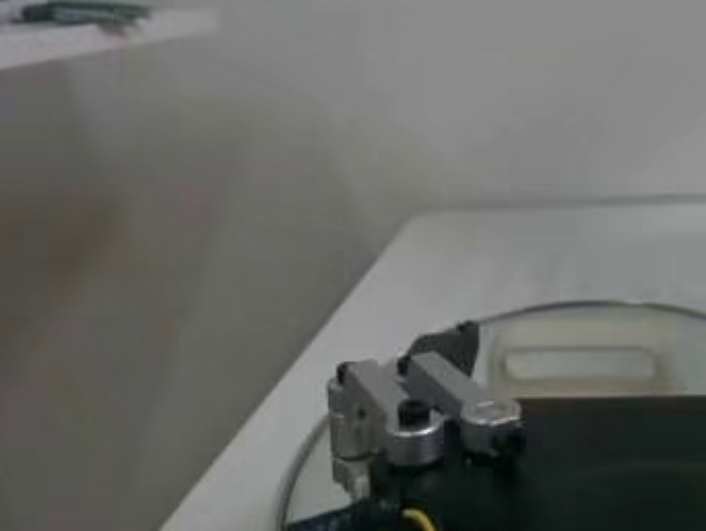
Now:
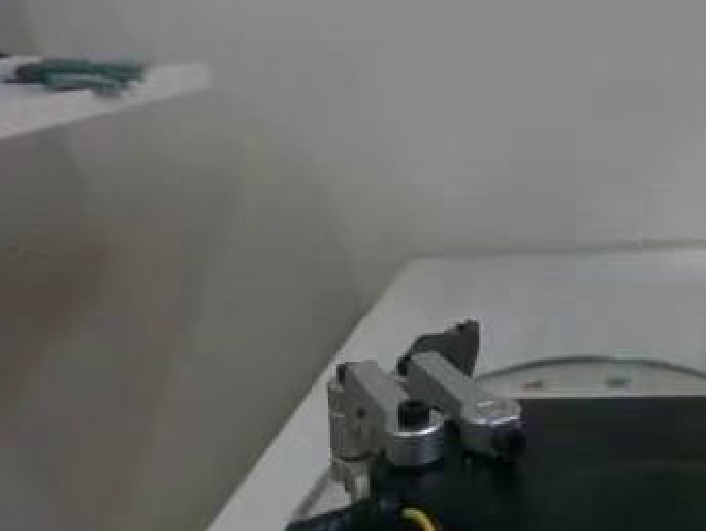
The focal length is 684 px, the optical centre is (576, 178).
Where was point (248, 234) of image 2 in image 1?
[257, 187]
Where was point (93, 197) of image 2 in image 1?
[103, 148]
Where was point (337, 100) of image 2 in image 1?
[345, 51]
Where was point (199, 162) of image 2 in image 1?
[207, 113]
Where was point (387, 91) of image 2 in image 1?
[394, 42]
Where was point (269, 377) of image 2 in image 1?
[278, 330]
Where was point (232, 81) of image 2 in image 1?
[239, 31]
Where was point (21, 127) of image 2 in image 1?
[27, 58]
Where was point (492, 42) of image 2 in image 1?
out of view
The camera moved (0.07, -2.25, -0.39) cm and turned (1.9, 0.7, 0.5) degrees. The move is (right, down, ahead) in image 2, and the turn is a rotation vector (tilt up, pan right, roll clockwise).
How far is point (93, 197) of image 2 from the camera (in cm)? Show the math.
Match in image 1: (103, 148)
Lens distortion: small
Corrected for the turn = (103, 148) rotated by (-1.9, -0.7, -0.5) degrees = (91, 175)
Disparity in y = 175 - 197 = -22 px
Pixels from centre = 175 - 178 = -3 px
Depth = (focal length · move down - pixels from centre · move ahead) / disparity = (684 · (-2.25) - (-3) · (-0.39)) / (-22) = (-1539 - 1.17) / (-22) = -1540.17 / (-22) = 70.0 cm
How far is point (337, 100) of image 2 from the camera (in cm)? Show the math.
Match in image 1: (345, 51)
Lens distortion: small
Corrected for the turn = (345, 51) rotated by (-1.9, -0.7, -0.5) degrees = (336, 76)
Disparity in y = 76 - 100 = -24 px
Pixels from centre = 76 - 178 = -102 px
Depth = (focal length · move down - pixels from centre · move ahead) / disparity = (684 · (-2.25) - (-102) · (-0.39)) / (-24) = (-1539 - 39.78) / (-24) = -1578.78 / (-24) = 65.8 cm
